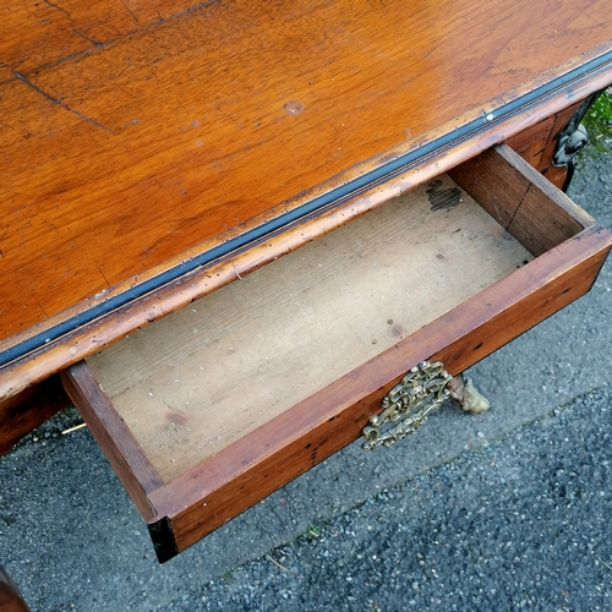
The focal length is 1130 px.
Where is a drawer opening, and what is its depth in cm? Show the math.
Position in the image: (300, 323)
Edges: (124, 419), (491, 220)
Size in the image = sqrt((491 - 124)^2 + (419 - 220)^2) = 417 px
Actual size: about 42.4 cm
Depth = focal length * actual size / size in the image = 1130 * 42.4 / 417 = 114.9 cm
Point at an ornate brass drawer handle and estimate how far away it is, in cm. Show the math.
Position in the image: (419, 403)
Edges: (361, 432), (470, 378)
Size in the image = sqrt((470 - 361)^2 + (432 - 378)^2) = 122 px
Actual size: about 11.7 cm
Depth = focal length * actual size / size in the image = 1130 * 11.7 / 122 = 108.4 cm
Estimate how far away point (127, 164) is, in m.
1.09
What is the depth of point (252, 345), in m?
1.14
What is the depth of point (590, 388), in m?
1.53
